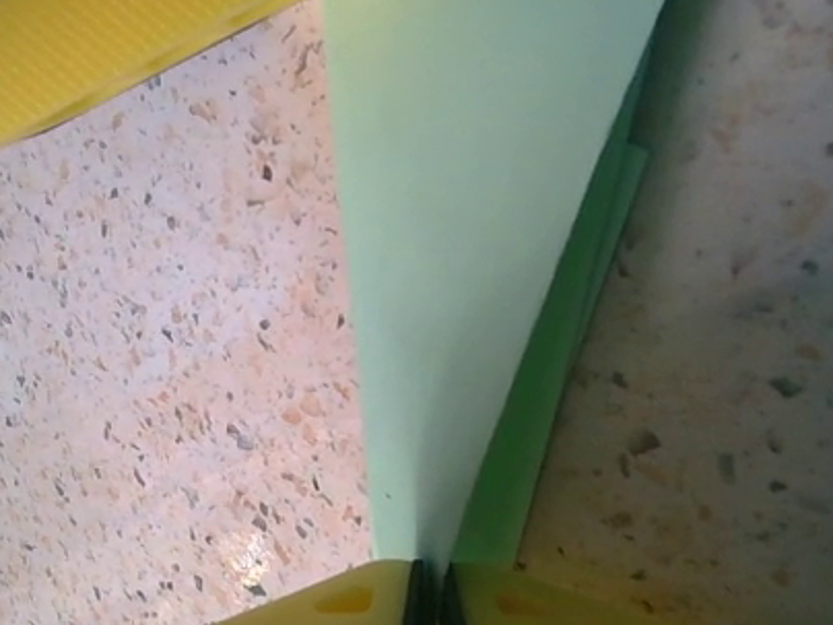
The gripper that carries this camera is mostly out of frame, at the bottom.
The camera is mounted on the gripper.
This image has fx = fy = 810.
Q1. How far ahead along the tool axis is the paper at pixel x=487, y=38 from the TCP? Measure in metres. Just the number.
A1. 0.014

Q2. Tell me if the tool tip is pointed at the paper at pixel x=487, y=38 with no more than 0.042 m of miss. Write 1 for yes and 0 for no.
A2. 0

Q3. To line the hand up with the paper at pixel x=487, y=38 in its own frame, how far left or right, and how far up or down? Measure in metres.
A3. right 0.005 / up 0.060

